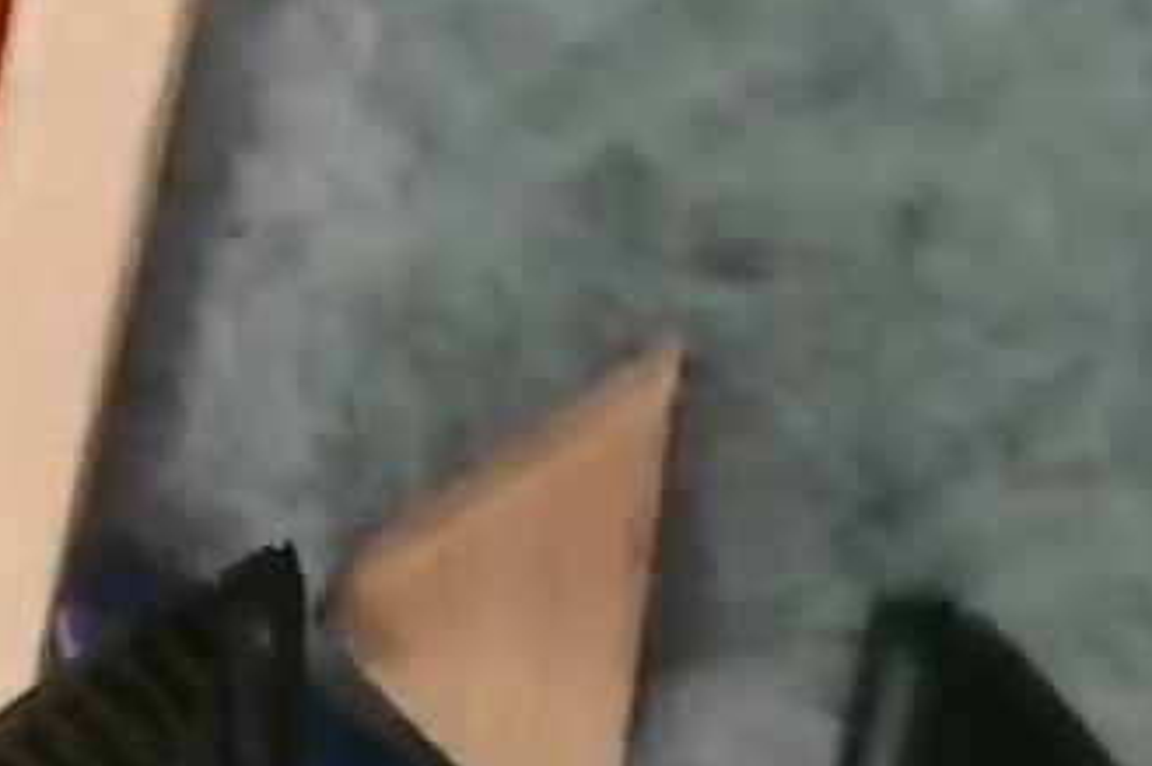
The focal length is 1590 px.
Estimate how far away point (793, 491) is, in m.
0.116
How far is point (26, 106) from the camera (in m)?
0.098
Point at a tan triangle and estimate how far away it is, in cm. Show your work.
Position in the image: (495, 610)
Endpoints: (343, 581), (641, 623)
Apparent size = sqrt((641 - 343)**2 + (623 - 581)**2) = 301 px
True size ~ 2.2 cm
Depth = focal length * true size / apparent size = 1590 * 2.2 / 301 = 11.6 cm
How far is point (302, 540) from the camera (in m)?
0.124
